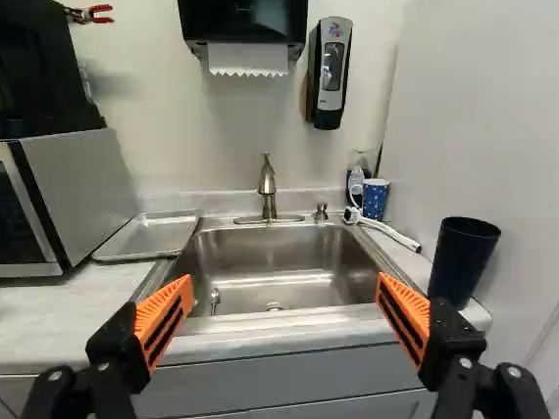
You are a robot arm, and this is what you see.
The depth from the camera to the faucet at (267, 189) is 60.7 cm.
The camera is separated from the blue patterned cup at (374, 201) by 80.0 cm.
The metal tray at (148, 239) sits 71.4 cm from the camera.
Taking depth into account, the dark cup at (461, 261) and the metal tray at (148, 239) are 78.4 cm apart.
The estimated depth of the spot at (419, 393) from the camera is 49.3 cm.
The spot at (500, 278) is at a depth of 41.3 cm.
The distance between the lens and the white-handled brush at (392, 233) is 71.4 cm.
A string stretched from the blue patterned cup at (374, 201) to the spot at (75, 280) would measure 87.2 cm.
